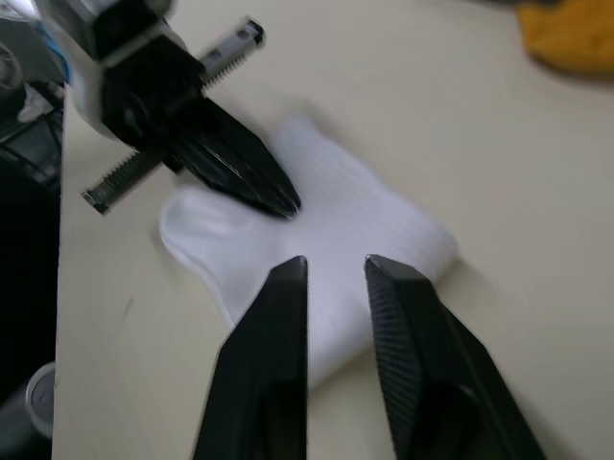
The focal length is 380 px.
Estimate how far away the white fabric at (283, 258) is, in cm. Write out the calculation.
Physical span: about 9.0 cm
Opposite edges: (225, 317), (371, 171)
Span in pixels = sqrt((371 - 225)^2 + (317 - 171)^2) = 206 px
Distance = focal length * physical span / span in pixels = 380 * 9.0 / 206 = 16.6 cm
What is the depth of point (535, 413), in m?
0.108
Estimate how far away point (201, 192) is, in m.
0.181
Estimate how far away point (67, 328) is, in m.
0.194
